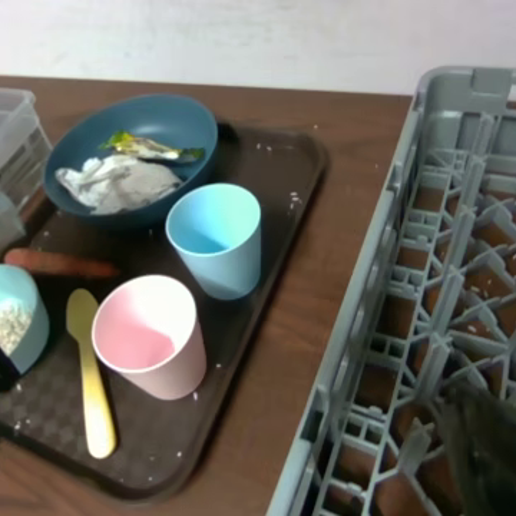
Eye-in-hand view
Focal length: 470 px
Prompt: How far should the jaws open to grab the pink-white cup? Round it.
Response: 8 centimeters

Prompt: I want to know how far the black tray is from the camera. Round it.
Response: 53 centimeters

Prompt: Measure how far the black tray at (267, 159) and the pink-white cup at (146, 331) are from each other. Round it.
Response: 26 centimeters

